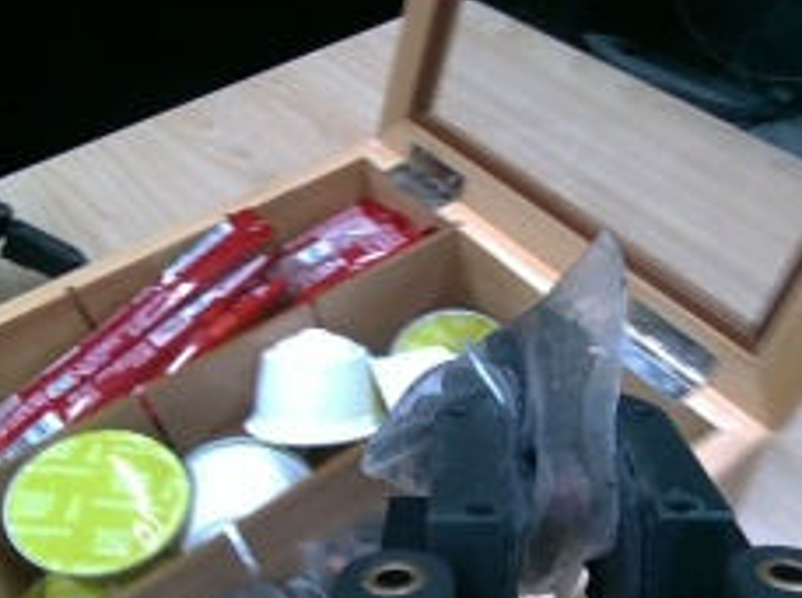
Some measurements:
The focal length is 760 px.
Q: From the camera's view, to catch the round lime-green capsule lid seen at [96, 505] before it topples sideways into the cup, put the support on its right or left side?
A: right
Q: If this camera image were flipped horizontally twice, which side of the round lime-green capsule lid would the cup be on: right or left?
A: right
